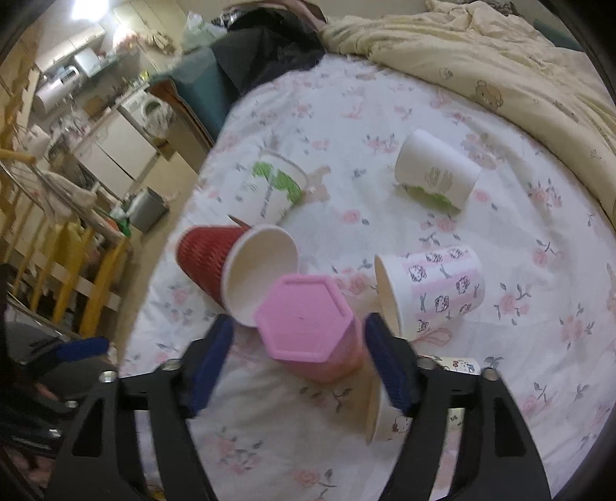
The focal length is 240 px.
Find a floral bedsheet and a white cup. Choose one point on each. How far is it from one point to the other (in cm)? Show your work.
Floral bedsheet: at (274, 435), depth ≈ 16.1 cm
White cup: at (274, 183), depth ≈ 23.7 cm
Difference across the image ≈ 22.9 cm
Depth difference = 23.7 - 16.1 = 7.6 cm
Straight-line distance = √(difference across the image² + depth difference²) = √(22.9² + 7.6²) = 24.1 cm
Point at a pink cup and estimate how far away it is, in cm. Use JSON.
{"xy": [307, 324], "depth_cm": 11.6}
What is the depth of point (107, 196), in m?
1.696
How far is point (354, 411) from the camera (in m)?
0.157
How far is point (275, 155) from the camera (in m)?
0.239
